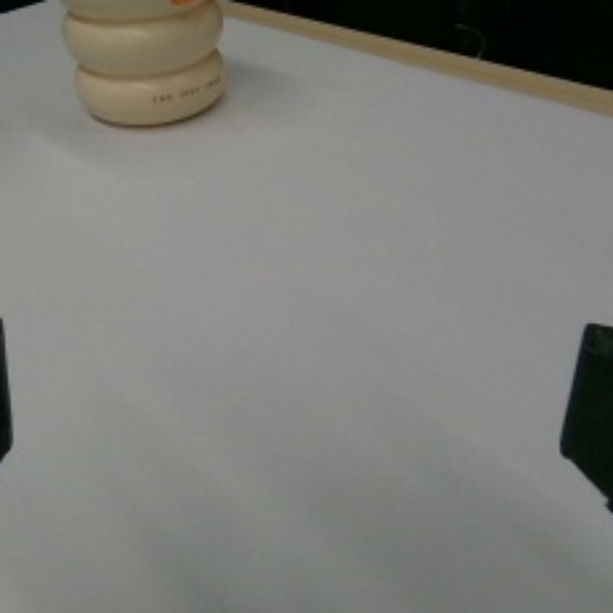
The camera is 171mm above the table.
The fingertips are 91mm off the table.
